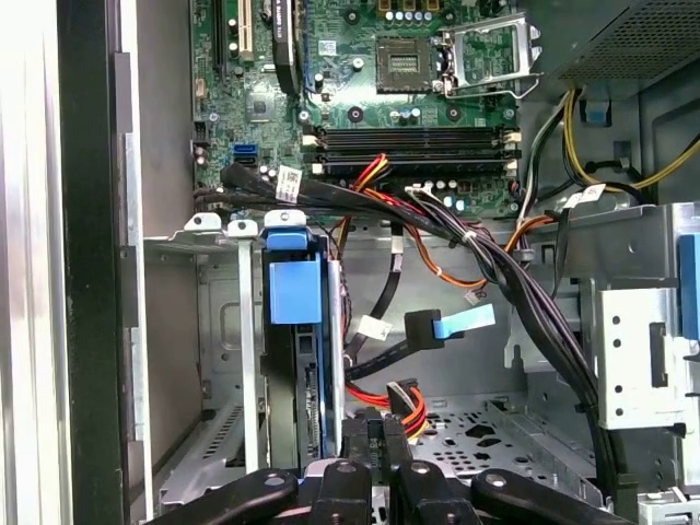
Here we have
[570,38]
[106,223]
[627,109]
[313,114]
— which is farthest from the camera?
[627,109]

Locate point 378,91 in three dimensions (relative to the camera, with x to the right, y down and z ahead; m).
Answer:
(0.023, -0.132, 0.325)

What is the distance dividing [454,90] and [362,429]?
0.887 ft

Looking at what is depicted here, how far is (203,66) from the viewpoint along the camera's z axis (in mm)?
318

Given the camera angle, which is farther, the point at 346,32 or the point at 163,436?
the point at 346,32

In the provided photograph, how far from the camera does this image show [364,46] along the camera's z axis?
0.325 m

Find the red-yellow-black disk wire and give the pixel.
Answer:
[403, 396]

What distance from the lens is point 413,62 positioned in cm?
32.6

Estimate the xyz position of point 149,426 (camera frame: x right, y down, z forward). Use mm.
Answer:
(-78, 62, 169)

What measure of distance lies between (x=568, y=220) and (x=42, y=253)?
0.372m

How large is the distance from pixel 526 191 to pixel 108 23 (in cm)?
27.9

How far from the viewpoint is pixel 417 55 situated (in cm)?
32.6

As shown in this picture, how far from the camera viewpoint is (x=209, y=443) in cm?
24.5

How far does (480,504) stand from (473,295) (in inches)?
9.89

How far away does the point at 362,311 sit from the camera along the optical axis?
0.338 meters

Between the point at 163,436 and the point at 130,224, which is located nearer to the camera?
the point at 130,224

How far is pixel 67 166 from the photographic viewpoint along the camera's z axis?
0.161m

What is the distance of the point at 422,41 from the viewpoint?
32.6 cm
